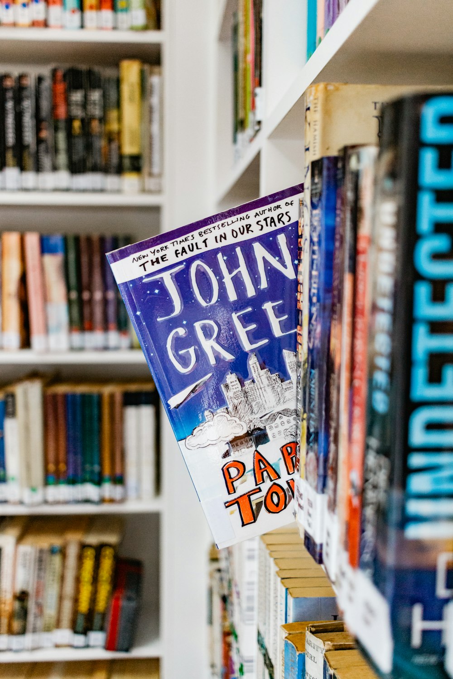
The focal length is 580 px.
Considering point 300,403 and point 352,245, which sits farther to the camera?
point 300,403

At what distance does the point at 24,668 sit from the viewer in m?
1.72

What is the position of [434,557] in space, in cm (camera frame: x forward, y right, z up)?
(24, 9, -9)

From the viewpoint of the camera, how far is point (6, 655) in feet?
5.14

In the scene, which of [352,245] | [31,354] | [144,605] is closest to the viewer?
[352,245]

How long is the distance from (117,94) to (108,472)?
1028 millimetres

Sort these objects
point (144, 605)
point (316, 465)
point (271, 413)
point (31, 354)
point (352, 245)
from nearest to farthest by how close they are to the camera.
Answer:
point (352, 245) < point (316, 465) < point (271, 413) < point (31, 354) < point (144, 605)

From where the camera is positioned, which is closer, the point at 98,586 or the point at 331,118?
the point at 331,118

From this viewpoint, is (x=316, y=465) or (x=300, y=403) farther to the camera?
(x=300, y=403)

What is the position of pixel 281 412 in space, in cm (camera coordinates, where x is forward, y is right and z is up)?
(53, 5, -7)

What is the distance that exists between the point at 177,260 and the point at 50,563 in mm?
1346

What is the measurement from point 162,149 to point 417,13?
1.33 m

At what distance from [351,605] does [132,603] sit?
58.3 inches

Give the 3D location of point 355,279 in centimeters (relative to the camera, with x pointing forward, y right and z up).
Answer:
(29, 7, 3)

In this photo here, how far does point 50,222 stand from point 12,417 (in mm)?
659

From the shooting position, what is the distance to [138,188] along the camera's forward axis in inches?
63.0

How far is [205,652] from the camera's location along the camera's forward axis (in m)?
1.62

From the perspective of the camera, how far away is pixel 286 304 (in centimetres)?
53

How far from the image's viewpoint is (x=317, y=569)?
683 mm

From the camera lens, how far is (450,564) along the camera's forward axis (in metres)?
0.25

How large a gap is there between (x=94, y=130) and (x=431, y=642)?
1554 millimetres

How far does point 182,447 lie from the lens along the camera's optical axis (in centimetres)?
50

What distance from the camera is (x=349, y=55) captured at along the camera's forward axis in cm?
43
